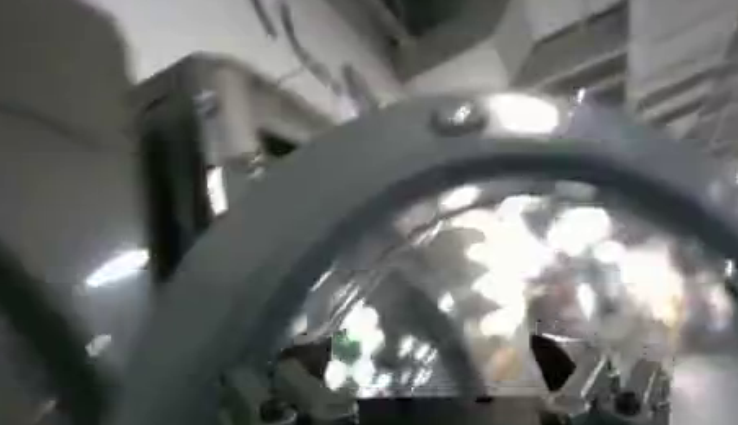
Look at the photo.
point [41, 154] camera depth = 37.7 cm
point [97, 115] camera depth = 44.3 cm
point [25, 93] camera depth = 38.5 cm
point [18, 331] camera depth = 31.4 cm
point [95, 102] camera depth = 44.7 cm
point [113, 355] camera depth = 36.3 cm
